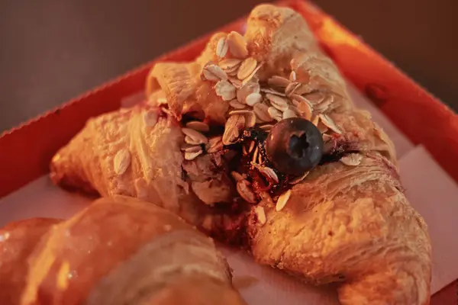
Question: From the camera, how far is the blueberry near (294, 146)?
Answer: approx. 21.3 centimeters

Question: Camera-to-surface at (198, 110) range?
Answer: approx. 24.9 centimeters

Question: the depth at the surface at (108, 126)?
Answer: approx. 25.9 centimeters

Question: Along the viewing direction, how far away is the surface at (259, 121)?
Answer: approx. 24.2 centimeters

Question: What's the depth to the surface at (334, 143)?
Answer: approx. 23.5 centimeters

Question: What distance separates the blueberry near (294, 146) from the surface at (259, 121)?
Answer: approx. 3.1 centimeters

